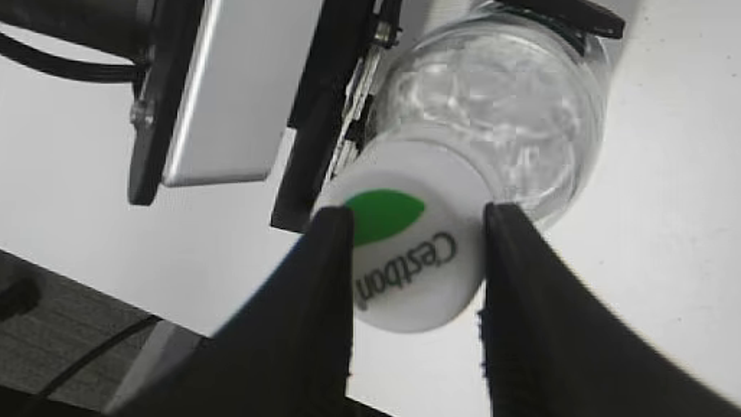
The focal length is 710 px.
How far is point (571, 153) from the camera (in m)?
0.160
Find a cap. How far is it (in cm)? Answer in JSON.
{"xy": [415, 195], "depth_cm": 11.1}
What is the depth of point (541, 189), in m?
0.154
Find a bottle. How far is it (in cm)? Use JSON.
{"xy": [486, 116], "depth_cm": 15.4}
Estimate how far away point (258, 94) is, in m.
0.147
